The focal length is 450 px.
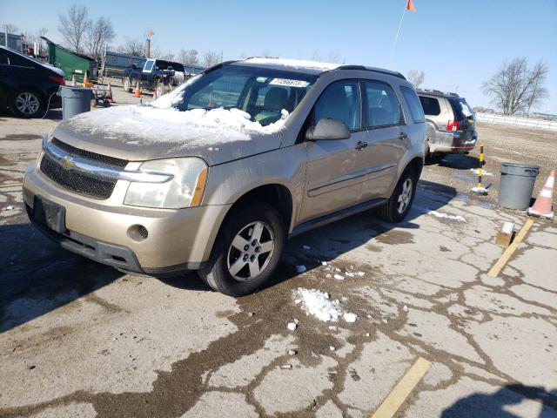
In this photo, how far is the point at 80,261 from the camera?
12.6 feet

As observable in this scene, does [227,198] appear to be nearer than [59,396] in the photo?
No

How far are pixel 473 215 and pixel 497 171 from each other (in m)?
6.05

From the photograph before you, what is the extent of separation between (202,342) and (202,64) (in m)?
69.0

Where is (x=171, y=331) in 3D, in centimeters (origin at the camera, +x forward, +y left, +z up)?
(306, 74, -84)

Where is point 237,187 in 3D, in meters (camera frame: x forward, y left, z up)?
(3.14, 0.29, 0.15)

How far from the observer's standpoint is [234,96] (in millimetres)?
4266

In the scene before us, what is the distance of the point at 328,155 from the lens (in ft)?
13.3

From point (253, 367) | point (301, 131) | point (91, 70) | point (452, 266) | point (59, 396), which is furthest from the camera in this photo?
point (91, 70)

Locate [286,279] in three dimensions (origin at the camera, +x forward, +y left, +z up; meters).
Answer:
(4.03, -0.07, -0.63)

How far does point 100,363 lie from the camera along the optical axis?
2664 millimetres

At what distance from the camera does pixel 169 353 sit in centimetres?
283

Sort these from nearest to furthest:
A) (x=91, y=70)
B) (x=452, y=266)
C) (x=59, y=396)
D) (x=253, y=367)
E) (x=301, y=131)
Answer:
1. (x=59, y=396)
2. (x=253, y=367)
3. (x=301, y=131)
4. (x=452, y=266)
5. (x=91, y=70)

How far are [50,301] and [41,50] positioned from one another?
143ft

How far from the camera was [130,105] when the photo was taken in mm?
4508

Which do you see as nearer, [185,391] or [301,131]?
[185,391]

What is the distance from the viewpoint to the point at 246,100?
4.16 metres

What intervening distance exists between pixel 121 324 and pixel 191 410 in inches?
38.0

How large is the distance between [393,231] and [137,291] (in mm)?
3547

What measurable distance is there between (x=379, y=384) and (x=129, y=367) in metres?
1.53

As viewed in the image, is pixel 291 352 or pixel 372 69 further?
pixel 372 69

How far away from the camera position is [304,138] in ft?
12.5

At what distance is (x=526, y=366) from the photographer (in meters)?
3.17
